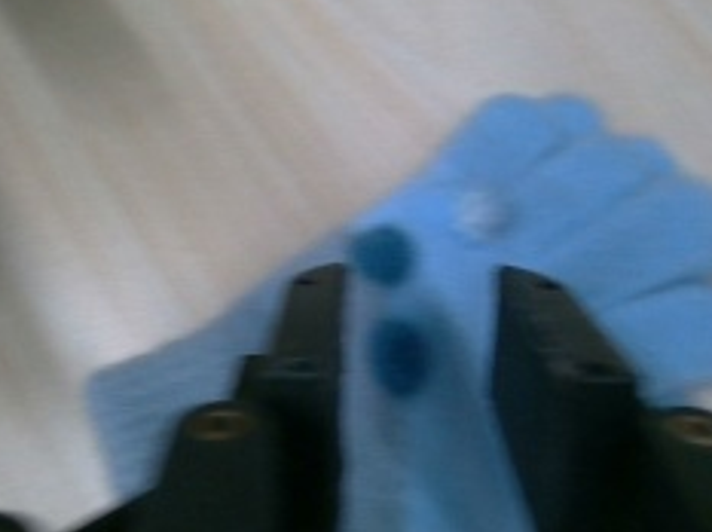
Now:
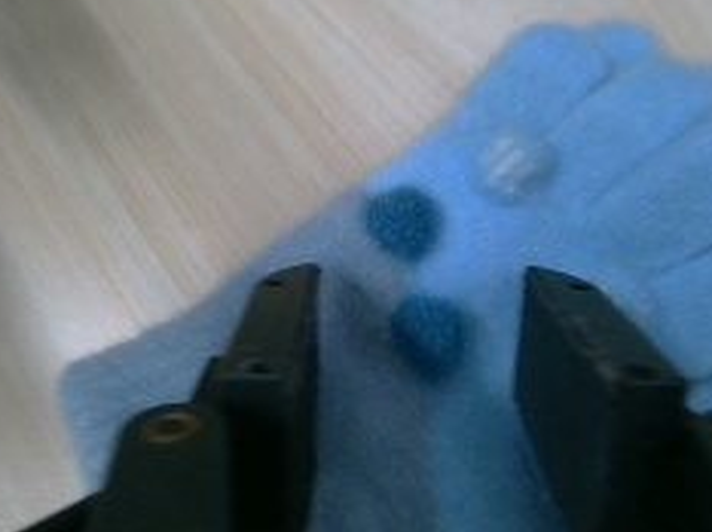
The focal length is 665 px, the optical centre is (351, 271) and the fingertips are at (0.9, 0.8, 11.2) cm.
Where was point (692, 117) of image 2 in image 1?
[625, 184]
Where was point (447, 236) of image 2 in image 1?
[423, 270]
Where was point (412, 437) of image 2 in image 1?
[385, 446]
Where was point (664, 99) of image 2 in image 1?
[603, 167]
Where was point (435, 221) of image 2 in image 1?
[413, 257]
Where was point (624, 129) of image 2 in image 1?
[571, 194]
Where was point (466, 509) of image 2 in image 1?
[424, 508]
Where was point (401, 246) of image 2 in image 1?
[384, 275]
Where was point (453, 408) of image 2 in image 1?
[419, 423]
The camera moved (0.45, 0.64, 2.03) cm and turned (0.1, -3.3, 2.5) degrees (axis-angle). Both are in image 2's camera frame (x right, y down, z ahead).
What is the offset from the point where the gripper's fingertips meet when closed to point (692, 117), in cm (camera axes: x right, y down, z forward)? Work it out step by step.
Same point in image 1: (625, 184)
Lens distortion: small
With the camera's turn undone = (625, 184) rotated by (-0.1, 3.3, -2.5) degrees = (667, 170)
Parallax in y = 170 − 117 = 53 px
Pixels from centre = 170 − 271 = -101 px
Depth = (focal length × move down − pixels from centre × move ahead) / parallax = (665 × 0.64 − (-101) × 2.03) / 53 = (425.6 − (-205.03)) / 53 = 630.63 / 53 = 11.9 cm
Right of the camera = (x − centre x) × depth / focal length = (692 − 351) × 11.9 / 665 = 6.1 cm
Down from the camera = (y − centre y) × depth / focal length = (117 − 271) × 11.9 / 665 = -2.8 cm
Offset = (right, down, depth) − fingertips = (6.1, -2.8, 11.9) − (0.9, 0.8, 11.2) = (5.2, -3.6, 0.7) cm
If I closed now, would that point be between the fingertips? no
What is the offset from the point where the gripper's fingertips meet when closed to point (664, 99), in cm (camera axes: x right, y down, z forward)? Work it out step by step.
Same point in image 1: (603, 167)
Lens distortion: small
With the camera's turn undone = (603, 167) rotated by (-0.1, 3.3, -2.5) degrees = (643, 154)
Parallax in y = 154 − 99 = 55 px
Pixels from centre = 154 − 271 = -117 px
Depth = (focal length × move down − pixels from centre × move ahead) / parallax = (665 × 0.64 − (-117) × 2.03) / 55 = (425.6 − (-237.51)) / 55 = 663.11 / 55 = 12.1 cm
Right of the camera = (x − centre x) × depth / focal length = (664 − 351) × 12.1 / 665 = 5.7 cm
Down from the camera = (y − centre y) × depth / focal length = (99 − 271) × 12.1 / 665 = -3.1 cm
Offset = (right, down, depth) − fingertips = (5.7, -3.1, 12.1) − (0.9, 0.8, 11.2) = (4.8, -3.9, 0.9) cm
If I closed now, would that point be between the fingertips? no
